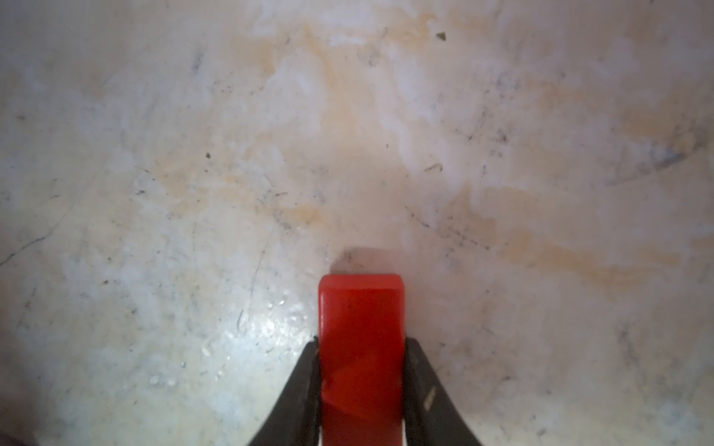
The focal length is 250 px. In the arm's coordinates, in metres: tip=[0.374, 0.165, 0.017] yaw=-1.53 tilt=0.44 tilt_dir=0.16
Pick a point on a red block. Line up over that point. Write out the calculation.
Red block: at (361, 309)
Going straight down, the gripper lands at: (359, 363)
Error right in the picture ≈ 0.001 m
Error up in the picture ≈ 0.023 m
Picture right, in the arm's axes = (cos(yaw), sin(yaw)) = (cos(-1.53), sin(-1.53)) = (0.041, -0.999)
Picture up, in the arm's axes = (-sin(yaw), cos(yaw)) = (0.999, 0.041)
Move = error right * picture right + error up * picture up = 0.001 * (0.041, -0.999) + 0.023 * (0.999, 0.041) = (0.023, 0.000) m
Target = tip + move = (0.374, 0.165) + (0.023, 0.000) = (0.397, 0.165) m
Length of the move = sqrt(0.023^2 + 0.000^2) = 0.023 m
Lined up before the move (within 0.02 m)? 0.023 >= 0.02, so no
